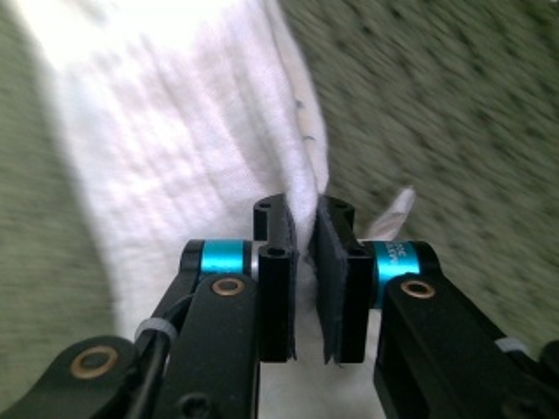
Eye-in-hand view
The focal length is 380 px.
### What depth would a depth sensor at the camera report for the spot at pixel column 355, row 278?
77 millimeters

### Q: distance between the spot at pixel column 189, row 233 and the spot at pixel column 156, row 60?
50 millimeters

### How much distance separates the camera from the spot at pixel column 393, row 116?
122 millimeters

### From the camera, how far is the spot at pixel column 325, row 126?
117 millimeters

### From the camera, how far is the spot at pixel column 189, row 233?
112 millimeters

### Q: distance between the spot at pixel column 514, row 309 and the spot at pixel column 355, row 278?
76 millimeters

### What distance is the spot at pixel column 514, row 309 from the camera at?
123 millimeters

